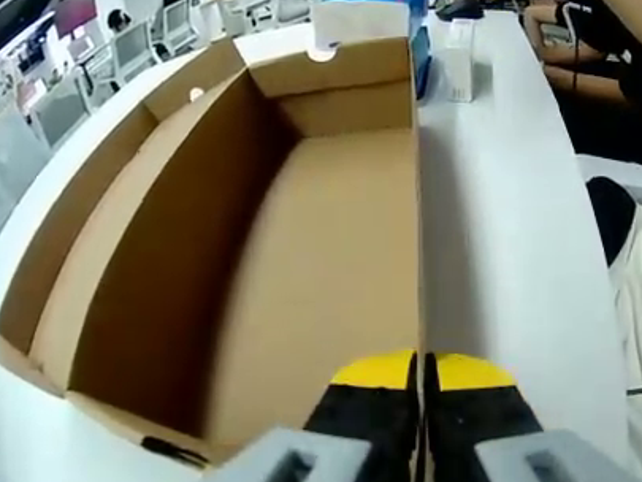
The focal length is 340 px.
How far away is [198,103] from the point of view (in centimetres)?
29.4

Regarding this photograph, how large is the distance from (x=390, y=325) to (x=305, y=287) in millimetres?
63

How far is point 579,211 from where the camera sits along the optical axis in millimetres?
186

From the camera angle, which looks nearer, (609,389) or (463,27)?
(609,389)

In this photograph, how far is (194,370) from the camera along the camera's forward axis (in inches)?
7.95

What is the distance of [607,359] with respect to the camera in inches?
4.92

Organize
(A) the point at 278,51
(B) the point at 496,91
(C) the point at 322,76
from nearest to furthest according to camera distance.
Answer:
(C) the point at 322,76 < (B) the point at 496,91 < (A) the point at 278,51

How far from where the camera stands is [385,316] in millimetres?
188

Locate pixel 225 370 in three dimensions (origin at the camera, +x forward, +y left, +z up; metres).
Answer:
(0.198, 0.065, -0.082)

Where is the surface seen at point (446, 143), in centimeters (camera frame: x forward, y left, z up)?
(27.0, -10.9, 8.7)

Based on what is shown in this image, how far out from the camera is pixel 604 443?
10.0 cm

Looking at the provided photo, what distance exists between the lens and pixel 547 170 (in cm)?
21.8

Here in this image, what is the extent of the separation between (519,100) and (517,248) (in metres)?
0.201

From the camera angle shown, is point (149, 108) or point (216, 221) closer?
point (216, 221)

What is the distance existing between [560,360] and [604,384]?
3.1 centimetres

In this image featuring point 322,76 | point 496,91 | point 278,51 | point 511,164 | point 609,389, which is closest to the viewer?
point 609,389

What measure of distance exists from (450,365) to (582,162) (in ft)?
1.222

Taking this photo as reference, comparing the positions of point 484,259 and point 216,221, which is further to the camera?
point 216,221

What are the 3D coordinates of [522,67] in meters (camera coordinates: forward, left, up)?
(0.331, -0.251, 0.228)

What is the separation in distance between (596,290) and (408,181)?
16.1 centimetres

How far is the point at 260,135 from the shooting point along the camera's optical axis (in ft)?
0.993

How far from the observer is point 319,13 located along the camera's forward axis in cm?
26.7

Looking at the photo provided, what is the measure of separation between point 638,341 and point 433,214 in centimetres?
19.9
